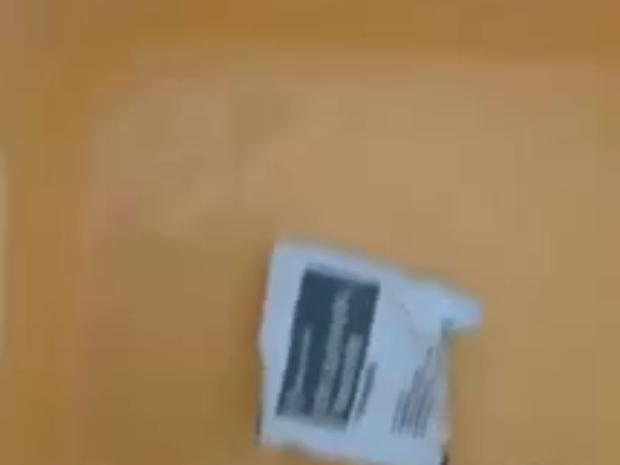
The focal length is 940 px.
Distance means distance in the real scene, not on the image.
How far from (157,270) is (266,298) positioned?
2.7 cm

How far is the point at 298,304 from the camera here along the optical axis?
224 millimetres

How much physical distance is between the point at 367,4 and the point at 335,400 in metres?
0.09

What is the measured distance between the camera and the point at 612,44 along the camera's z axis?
22.7 centimetres

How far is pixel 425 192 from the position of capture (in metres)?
0.24

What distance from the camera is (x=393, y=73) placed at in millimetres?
235

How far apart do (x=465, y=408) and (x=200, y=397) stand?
0.07 m

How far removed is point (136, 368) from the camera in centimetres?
22.1

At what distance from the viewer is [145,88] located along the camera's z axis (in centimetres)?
22.4

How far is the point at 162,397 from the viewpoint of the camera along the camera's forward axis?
22.2cm

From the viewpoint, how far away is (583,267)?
0.24 meters

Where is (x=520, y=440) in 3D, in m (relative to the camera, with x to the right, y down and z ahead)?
(0.052, 0.052, 0.237)

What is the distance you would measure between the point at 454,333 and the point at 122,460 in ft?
0.29

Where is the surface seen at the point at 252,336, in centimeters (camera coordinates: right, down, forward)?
(-1.5, 2.5, 22.6)

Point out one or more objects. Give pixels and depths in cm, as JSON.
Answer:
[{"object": "yellow tray", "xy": [122, 160], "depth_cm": 22.3}]
